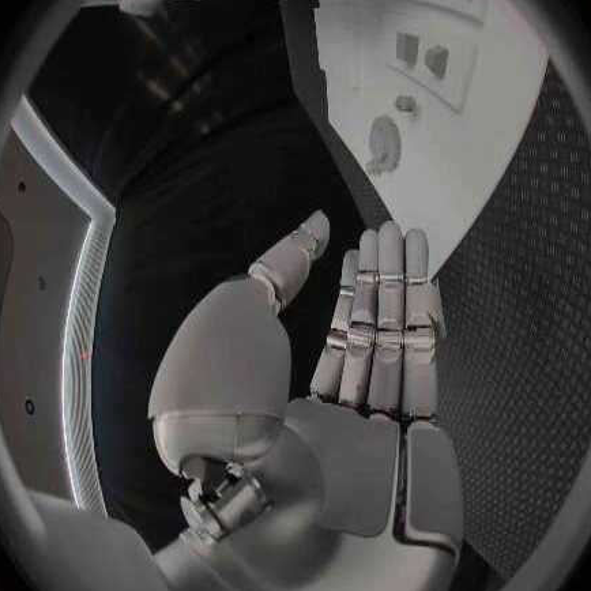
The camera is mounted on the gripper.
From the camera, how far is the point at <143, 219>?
1.107 metres.
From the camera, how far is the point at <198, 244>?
0.883 metres.
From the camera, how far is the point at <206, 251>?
0.853 metres.
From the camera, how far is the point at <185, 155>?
1.187 metres.
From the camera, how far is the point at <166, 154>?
1.103 metres.
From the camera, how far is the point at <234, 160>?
1.058 metres.
